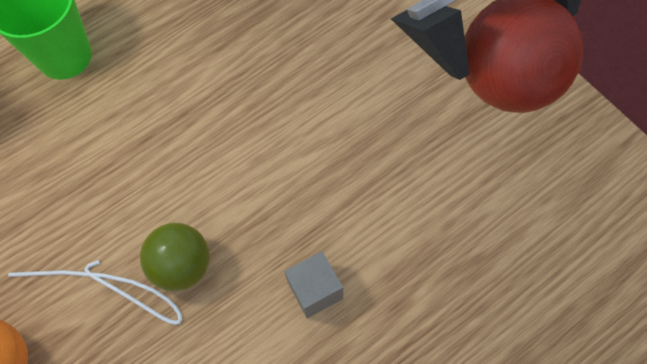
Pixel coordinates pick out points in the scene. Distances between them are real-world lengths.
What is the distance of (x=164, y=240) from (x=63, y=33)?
261mm

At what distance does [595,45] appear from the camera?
5.046 feet

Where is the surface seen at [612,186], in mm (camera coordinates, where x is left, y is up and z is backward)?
(-303, -5, -714)

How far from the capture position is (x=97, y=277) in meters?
0.69

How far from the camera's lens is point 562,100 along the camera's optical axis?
2.489ft

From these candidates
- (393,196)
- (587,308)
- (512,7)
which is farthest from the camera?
(393,196)

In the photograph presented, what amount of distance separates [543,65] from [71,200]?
0.54 metres

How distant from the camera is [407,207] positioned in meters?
0.71

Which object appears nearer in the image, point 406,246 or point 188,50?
point 406,246

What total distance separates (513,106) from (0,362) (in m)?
0.49

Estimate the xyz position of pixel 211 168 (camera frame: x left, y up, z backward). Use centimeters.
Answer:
(12.2, 1.4, -73.9)

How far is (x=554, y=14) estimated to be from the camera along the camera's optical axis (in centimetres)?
37.3

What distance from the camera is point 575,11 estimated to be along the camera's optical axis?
40.1 cm

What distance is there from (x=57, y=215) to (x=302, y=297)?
0.29 metres

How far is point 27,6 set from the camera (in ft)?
2.51

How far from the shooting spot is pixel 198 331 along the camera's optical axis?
666 millimetres

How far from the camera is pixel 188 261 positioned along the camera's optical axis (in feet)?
2.09

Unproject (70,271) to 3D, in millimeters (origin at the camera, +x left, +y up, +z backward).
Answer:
(257, -91, -692)

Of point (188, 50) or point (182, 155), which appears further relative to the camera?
point (188, 50)

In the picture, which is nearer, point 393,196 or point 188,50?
point 393,196

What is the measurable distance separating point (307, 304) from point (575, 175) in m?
0.32

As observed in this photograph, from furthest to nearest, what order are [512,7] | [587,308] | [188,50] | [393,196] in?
1. [188,50]
2. [393,196]
3. [587,308]
4. [512,7]

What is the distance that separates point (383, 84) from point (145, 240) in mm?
317
